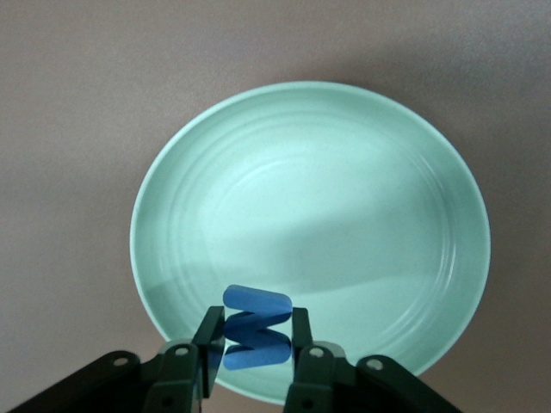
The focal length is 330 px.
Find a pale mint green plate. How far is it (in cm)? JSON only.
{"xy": [344, 206], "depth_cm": 19.9}
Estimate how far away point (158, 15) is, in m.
0.179
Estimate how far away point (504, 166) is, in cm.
19.0
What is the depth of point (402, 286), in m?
0.209
